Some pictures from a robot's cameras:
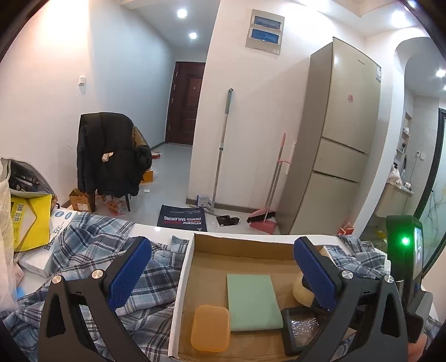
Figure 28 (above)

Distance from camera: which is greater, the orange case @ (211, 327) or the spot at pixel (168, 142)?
Of the orange case @ (211, 327) and the spot at pixel (168, 142), the one with the larger depth is the spot at pixel (168, 142).

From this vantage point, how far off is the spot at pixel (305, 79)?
Looking through the camera, the spot at pixel (305, 79) is about 122 centimetres away.

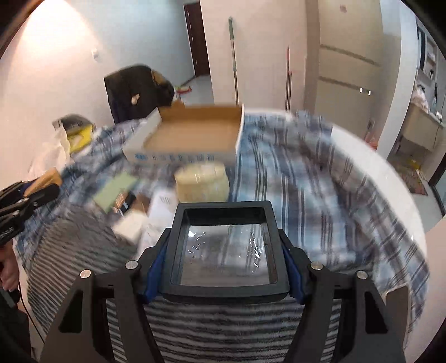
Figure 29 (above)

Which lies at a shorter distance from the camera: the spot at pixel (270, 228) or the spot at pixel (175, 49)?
Of the spot at pixel (270, 228) and the spot at pixel (175, 49), the lower depth value goes to the spot at pixel (270, 228).

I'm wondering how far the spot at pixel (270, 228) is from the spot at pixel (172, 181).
The straight-line distance between the spot at pixel (172, 181) and the spot at pixel (270, 228) is 23 centimetres.

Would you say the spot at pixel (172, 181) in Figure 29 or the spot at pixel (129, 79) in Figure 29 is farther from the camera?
Of the pair the spot at pixel (172, 181) in Figure 29 and the spot at pixel (129, 79) in Figure 29, the one farther out is the spot at pixel (129, 79) in Figure 29.

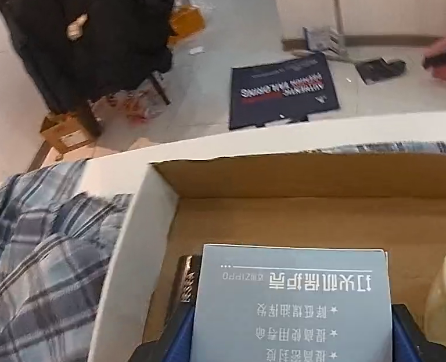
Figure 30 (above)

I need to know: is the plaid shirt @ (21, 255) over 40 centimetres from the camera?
No.

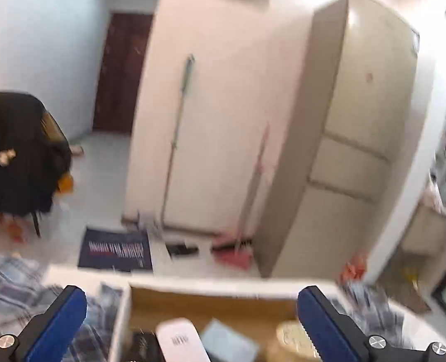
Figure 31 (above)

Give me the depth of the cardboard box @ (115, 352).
The camera is separated from the cardboard box @ (115, 352) by 17 centimetres.

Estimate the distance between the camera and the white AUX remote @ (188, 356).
The depth at the white AUX remote @ (188, 356) is 19 centimetres.

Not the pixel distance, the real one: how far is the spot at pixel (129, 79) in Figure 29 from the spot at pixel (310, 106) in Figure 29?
The spot at pixel (310, 106) in Figure 29 lies at a distance from the spot at pixel (129, 79) in Figure 29 of about 157 centimetres.

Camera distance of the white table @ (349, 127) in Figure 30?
Relative to the camera, the white table @ (349, 127) in Figure 30 sits at a depth of 25 centimetres.

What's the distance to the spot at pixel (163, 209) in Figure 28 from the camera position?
Looking through the camera, the spot at pixel (163, 209) in Figure 28 is about 159 centimetres away.

